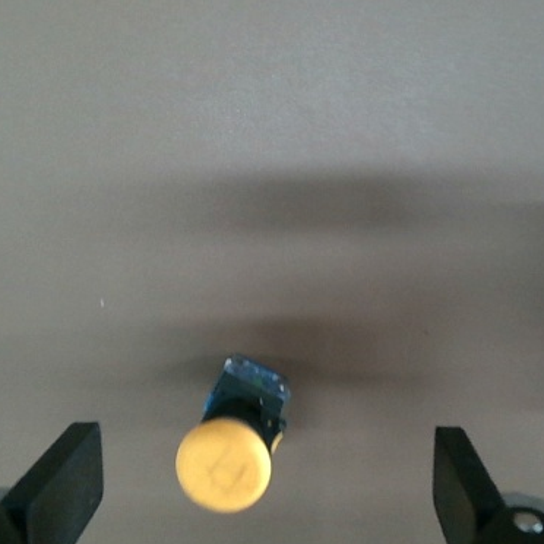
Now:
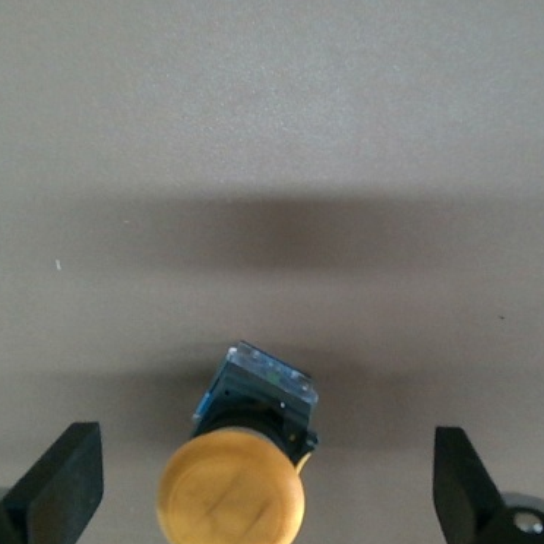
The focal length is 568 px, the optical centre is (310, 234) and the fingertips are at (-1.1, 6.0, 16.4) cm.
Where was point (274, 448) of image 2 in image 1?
[253, 432]
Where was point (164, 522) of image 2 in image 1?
[181, 479]
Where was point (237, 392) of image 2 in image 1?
[230, 393]
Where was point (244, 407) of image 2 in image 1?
[235, 403]
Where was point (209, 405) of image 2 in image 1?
[211, 401]
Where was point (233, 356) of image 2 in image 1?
[228, 366]
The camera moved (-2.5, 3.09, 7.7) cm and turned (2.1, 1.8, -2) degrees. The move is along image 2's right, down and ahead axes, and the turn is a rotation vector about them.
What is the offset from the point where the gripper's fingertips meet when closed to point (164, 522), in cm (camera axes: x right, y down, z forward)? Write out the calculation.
Match in image 1: (181, 479)
Lens distortion: small
Corrected for the turn = (181, 479) rotated by (-2.1, -1.8, 2) degrees = (151, 501)
Disparity in y = 501 - 522 = -21 px
Pixels from centre = 501 - 234 = 267 px
Depth = (focal length * move down - pixels from centre * move ahead) / disparity = (568 * 3.09 - 267 * 7.7) / (-21) = (1755.12 - 2055.9) / (-21) = -300.78 / (-21) = 14.3 cm
Right of the camera = (x - centre x) * depth / focal length = (164 - 310) * 14.3 / 568 = -3.7 cm
Down from the camera = (y - centre y) * depth / focal length = (522 - 234) * 14.3 / 568 = 7.3 cm
Offset = (right, down, depth) - fingertips = (-3.7, 7.3, 14.3) - (-1.1, 6.0, 16.4) = (-2.6, 1.3, -2.1) cm
Is that point where the fingertips would close? maybe
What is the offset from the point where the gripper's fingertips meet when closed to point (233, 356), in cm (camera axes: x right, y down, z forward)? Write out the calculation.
Match in image 1: (228, 366)
Lens distortion: small
Corrected for the turn = (228, 366) rotated by (-2.1, -1.8, 2) degrees = (204, 386)
Disparity in y = 386 - 356 = 30 px
Pixels from centre = 386 - 234 = 152 px
Depth = (focal length * move down - pixels from centre * move ahead) / disparity = (568 * 3.09 - 152 * 7.7) / 30 = (1755.12 - 1170.4) / 30 = 584.72 / 30 = 19.5 cm
Right of the camera = (x - centre x) * depth / focal length = (233 - 310) * 19.5 / 568 = -2.6 cm
Down from the camera = (y - centre y) * depth / focal length = (356 - 234) * 19.5 / 568 = 4.2 cm
Offset = (right, down, depth) - fingertips = (-2.6, 4.2, 19.5) - (-1.1, 6.0, 16.4) = (-1.5, -1.8, 3.1) cm
Is that point where the fingertips would close? no
